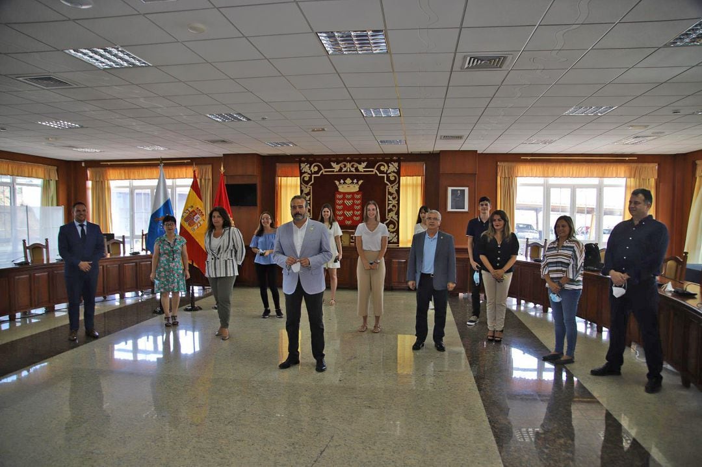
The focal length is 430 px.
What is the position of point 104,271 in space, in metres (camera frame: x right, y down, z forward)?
(-4.36, 0.68, 7.60)

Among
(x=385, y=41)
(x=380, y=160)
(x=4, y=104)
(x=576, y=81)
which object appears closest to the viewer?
(x=385, y=41)

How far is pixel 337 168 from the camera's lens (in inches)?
385

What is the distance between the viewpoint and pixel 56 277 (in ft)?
22.4

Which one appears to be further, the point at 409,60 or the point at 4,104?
the point at 4,104

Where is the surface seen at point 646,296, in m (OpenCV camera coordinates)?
(2.46, 0.53, 3.58)

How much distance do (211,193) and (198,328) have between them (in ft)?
19.0

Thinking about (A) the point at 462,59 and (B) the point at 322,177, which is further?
(B) the point at 322,177

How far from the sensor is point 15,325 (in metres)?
5.88

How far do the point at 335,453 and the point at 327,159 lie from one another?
7.86 metres

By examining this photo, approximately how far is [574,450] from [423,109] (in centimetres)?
418

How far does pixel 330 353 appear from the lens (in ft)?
14.8

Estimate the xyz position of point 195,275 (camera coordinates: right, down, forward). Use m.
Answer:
(-3.32, 0.90, 9.18)

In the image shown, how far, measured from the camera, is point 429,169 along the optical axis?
9.84 meters

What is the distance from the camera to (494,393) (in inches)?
138

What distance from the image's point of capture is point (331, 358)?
4.33 meters

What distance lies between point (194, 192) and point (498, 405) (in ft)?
18.9

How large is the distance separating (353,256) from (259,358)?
15.8 feet

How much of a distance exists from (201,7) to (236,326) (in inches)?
156

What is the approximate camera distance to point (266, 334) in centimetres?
530

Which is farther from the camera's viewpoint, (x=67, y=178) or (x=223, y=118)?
(x=67, y=178)

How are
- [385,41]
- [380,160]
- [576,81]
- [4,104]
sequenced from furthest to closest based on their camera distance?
[380,160] > [4,104] > [576,81] > [385,41]

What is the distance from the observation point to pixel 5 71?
13.8 ft
